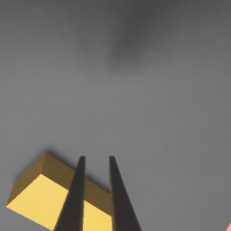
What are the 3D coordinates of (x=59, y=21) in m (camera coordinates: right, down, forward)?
(-0.029, -0.048, 0.132)

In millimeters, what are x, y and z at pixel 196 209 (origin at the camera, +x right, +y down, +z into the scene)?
(67, 78, 215)

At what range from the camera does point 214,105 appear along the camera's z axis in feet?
0.544

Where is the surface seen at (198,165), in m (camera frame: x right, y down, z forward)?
(0.060, 0.036, 0.190)

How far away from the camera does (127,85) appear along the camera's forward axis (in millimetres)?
153

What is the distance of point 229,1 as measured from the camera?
0.136 meters

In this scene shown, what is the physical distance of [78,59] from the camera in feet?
0.468

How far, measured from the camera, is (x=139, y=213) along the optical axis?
21.3 cm

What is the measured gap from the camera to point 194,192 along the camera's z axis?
205 millimetres

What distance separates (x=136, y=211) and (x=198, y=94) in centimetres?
11.0

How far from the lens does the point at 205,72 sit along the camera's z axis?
0.506 feet

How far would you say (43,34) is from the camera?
0.440 ft

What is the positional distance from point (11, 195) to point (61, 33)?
0.114 metres

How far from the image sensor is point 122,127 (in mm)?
168
